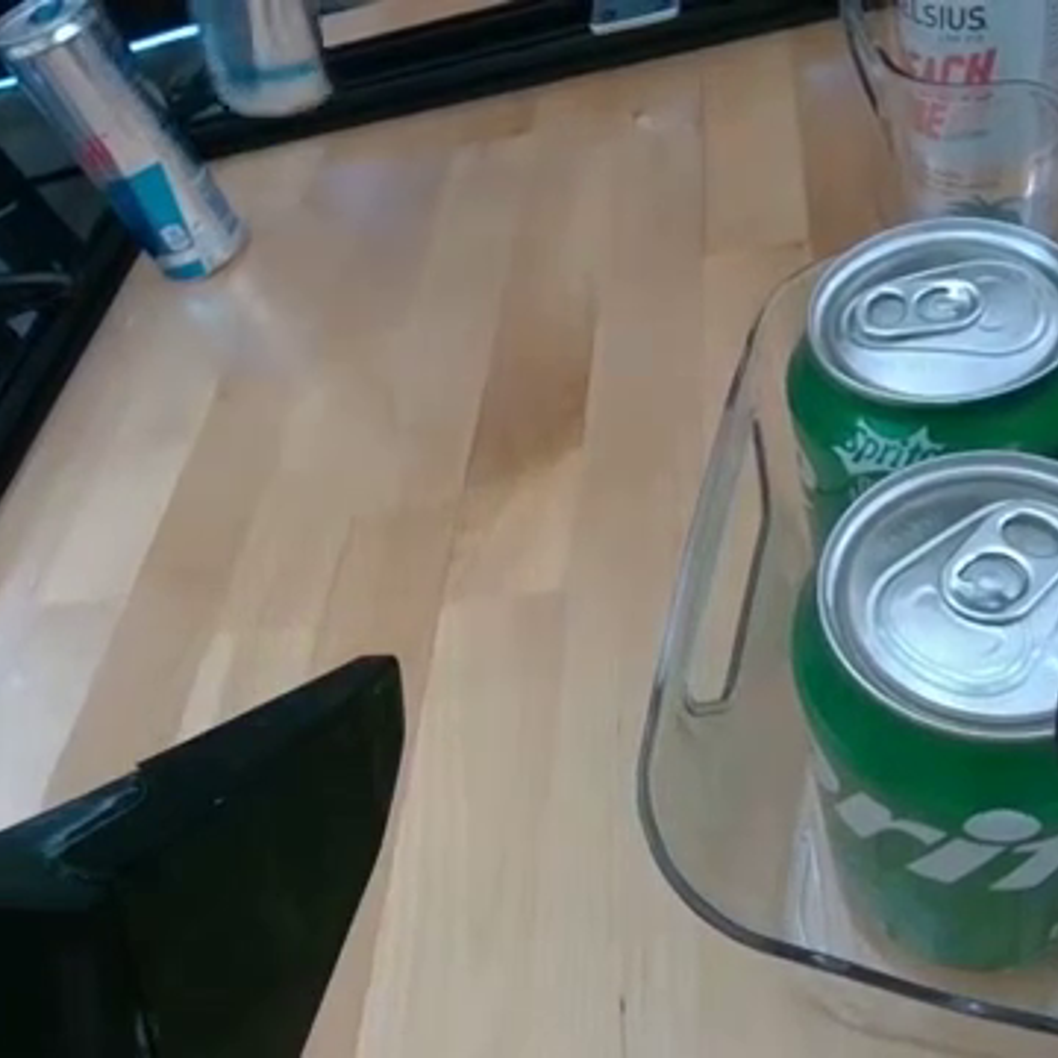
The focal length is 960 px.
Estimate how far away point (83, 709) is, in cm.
34.9
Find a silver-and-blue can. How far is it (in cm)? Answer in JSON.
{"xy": [60, 45], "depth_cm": 43.3}
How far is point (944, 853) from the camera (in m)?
0.159
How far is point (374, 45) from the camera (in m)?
0.612
